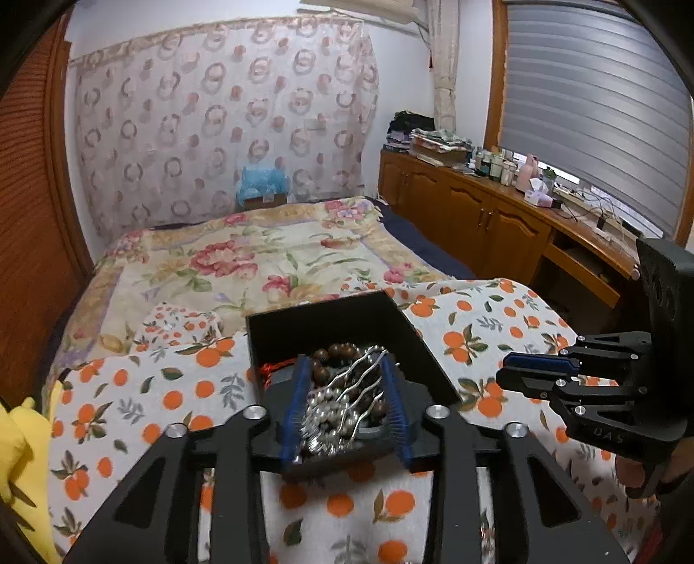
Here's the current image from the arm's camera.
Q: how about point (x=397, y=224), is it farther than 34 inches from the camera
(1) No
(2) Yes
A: (2) Yes
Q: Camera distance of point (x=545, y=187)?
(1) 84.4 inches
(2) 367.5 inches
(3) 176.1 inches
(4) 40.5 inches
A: (4) 40.5 inches
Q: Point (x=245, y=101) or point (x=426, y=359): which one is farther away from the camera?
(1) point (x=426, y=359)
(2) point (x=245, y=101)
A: (2) point (x=245, y=101)
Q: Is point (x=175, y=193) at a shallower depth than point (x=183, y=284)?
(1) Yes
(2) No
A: (2) No
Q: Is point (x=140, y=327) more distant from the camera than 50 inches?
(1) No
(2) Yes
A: (1) No
